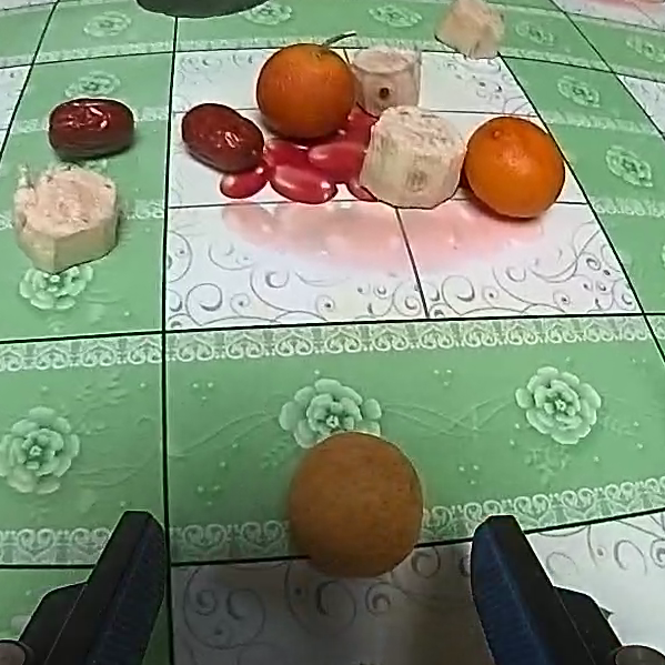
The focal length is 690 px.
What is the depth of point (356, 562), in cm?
12.3
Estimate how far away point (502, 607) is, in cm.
9.9
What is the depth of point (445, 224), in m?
0.198
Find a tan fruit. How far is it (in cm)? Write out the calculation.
Pixel: (355, 504)
Edge pixels: (355, 431), (355, 577)
Apparent size = 577 - 431 = 146 px
Actual size ≈ 2.8 cm
Distance = focal length · actual size / apparent size = 690 · 2.8 / 146 = 13.2 cm
